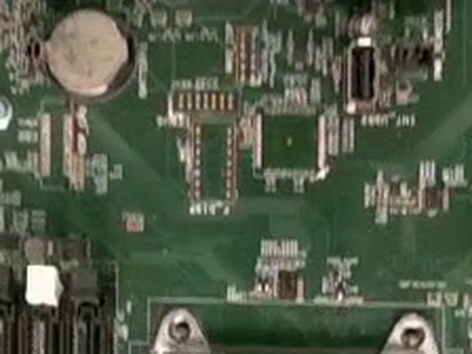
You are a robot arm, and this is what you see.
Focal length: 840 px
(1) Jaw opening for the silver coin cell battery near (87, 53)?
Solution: 2.1 cm
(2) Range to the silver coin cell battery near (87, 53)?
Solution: 19.8 cm
